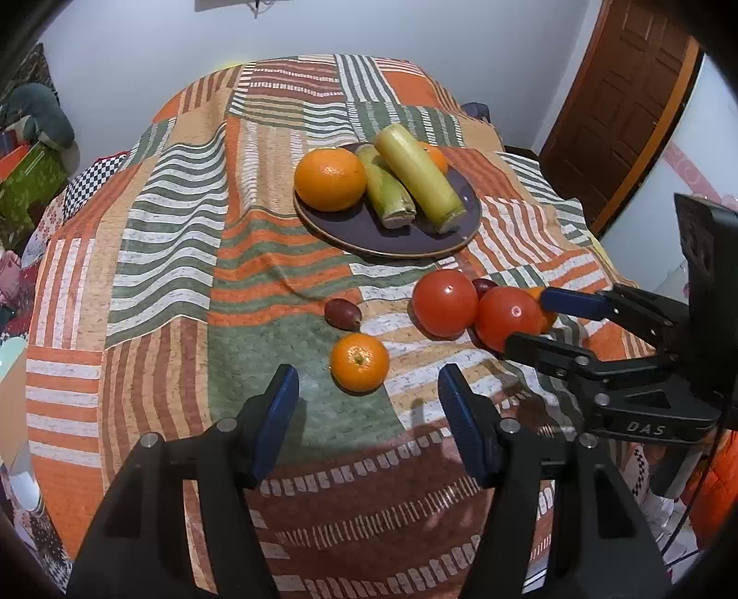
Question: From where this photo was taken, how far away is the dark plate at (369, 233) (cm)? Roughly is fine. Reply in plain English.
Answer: Measured from the camera, the dark plate at (369, 233) is 25 cm away.

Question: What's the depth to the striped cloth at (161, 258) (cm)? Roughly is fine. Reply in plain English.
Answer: Relative to the camera, the striped cloth at (161, 258) sits at a depth of 20 cm.

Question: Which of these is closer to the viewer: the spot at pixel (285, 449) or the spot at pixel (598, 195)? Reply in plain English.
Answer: For the spot at pixel (285, 449) versus the spot at pixel (598, 195), closer to the camera is the spot at pixel (285, 449).

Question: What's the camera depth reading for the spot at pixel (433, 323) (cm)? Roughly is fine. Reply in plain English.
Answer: From the lens, the spot at pixel (433, 323) is about 18 cm away.

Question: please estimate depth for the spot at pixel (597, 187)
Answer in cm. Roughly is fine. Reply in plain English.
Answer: The estimated depth of the spot at pixel (597, 187) from the camera is 135 cm.

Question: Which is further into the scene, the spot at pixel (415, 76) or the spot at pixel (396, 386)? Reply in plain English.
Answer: Between the spot at pixel (415, 76) and the spot at pixel (396, 386), the greater distance from the camera belongs to the spot at pixel (415, 76).

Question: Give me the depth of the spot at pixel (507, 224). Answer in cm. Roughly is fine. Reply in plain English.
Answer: From the lens, the spot at pixel (507, 224) is about 28 cm away.

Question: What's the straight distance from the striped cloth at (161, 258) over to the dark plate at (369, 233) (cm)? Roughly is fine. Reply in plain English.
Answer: The striped cloth at (161, 258) and the dark plate at (369, 233) sit about 19 cm from each other.

